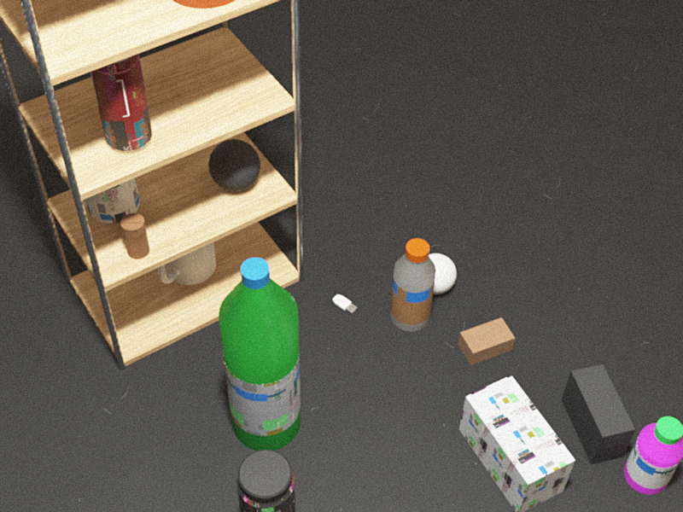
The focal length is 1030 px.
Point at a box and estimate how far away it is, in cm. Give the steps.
Position in the image: (516, 444)
Opposite edges: (479, 390), (552, 496)
Apparent size = √((552 - 479)² + (496 - 390)²) = 129 px
Physical size ≈ 15.3 cm
Distance from the camera = focal length × physical size / apparent size = 1030 × 15.3 / 129 = 122.2 cm
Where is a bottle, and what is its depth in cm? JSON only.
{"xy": [655, 456], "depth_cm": 120.5}
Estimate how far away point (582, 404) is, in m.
1.279
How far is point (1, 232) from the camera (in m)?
1.517
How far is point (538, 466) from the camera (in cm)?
119.8
